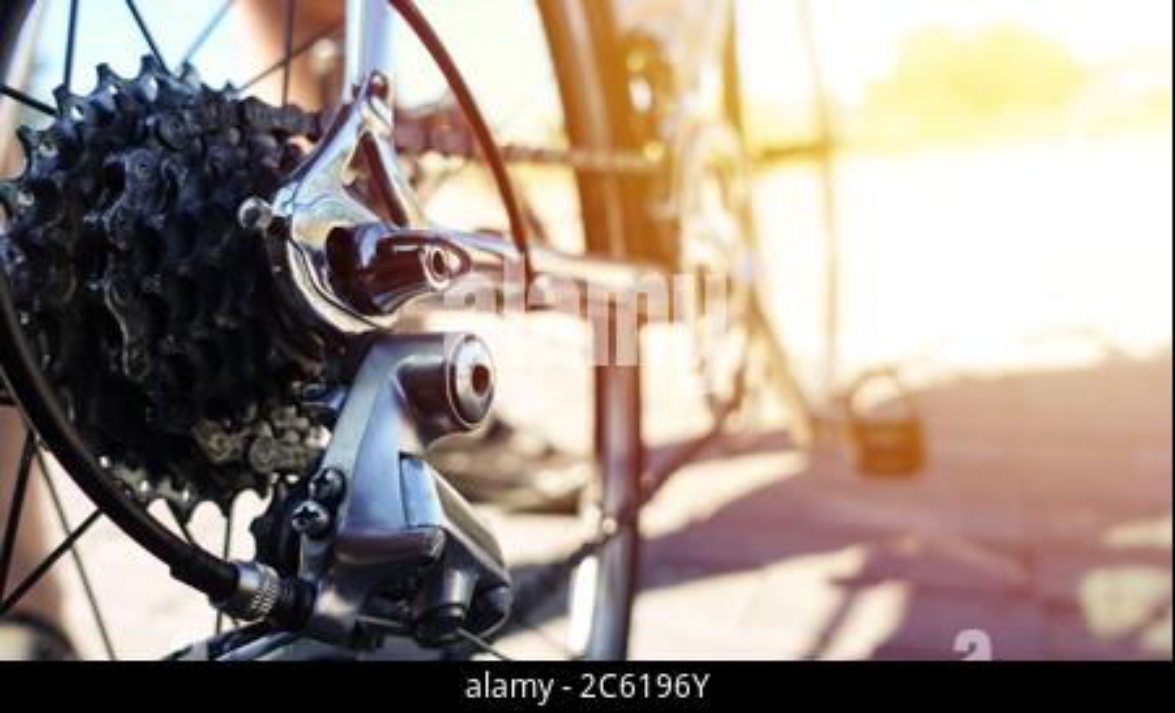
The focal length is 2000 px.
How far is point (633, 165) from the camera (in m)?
0.64
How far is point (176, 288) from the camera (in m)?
0.42
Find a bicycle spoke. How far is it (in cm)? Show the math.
Location: (77, 560)
Opposite edges: (37, 453), (113, 659)
Apparent size = sqrt((113 - 37)^2 + (659 - 453)^2) = 220 px
Physical size: about 5.6 cm
Distance = focal length * physical size / apparent size = 2000 * 5.6 / 220 = 50.9 cm
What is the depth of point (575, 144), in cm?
62.7
